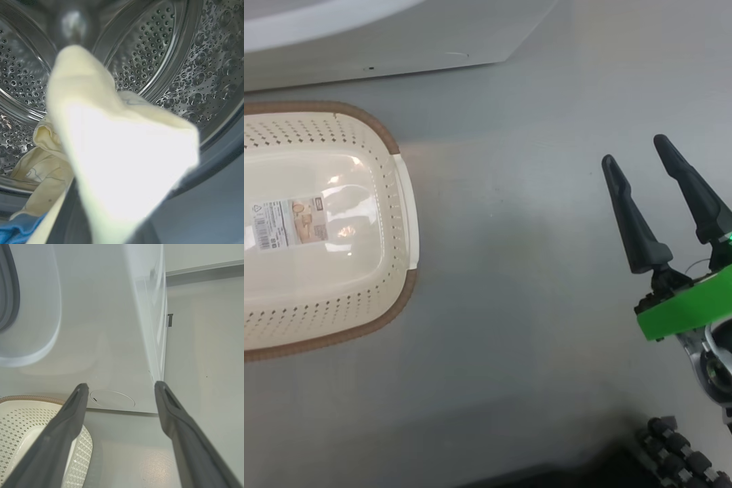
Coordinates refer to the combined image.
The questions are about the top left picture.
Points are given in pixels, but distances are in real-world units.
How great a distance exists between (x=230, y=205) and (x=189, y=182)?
37mm

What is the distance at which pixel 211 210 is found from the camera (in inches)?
5.58

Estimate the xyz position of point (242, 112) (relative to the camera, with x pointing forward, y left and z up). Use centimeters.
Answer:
(15.8, -10.8, 0.9)

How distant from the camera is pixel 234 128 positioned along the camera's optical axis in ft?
0.53

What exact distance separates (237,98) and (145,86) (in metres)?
0.28

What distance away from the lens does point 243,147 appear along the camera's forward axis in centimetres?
14.7

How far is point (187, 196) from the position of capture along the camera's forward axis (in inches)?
6.22

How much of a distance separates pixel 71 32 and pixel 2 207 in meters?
0.30

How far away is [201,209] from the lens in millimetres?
147

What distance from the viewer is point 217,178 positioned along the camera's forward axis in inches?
5.94

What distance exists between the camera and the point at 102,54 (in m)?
0.36

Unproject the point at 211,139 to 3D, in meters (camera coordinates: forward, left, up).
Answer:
(0.175, -0.089, -0.018)

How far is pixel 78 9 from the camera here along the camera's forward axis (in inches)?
11.36

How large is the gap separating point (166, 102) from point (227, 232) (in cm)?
29.1

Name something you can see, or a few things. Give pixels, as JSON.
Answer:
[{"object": "cream clothes", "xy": [119, 145]}]
